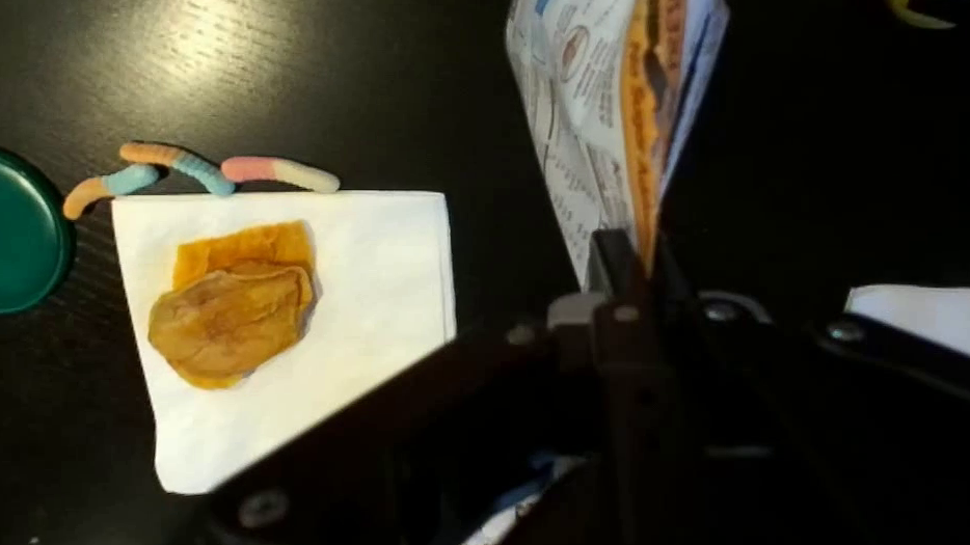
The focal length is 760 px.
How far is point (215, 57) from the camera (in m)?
0.351
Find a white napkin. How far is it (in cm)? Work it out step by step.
Pixel: (384, 312)
Endpoints: (138, 347), (454, 320)
Size in the image = √((454 − 138)² + (347 − 320)²) = 317 px
Actual size ≈ 16.6 cm
Distance = focal length × actual size / size in the image = 760 × 16.6 / 317 = 39.8 cm
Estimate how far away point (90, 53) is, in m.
0.353
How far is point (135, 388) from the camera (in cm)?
40.5
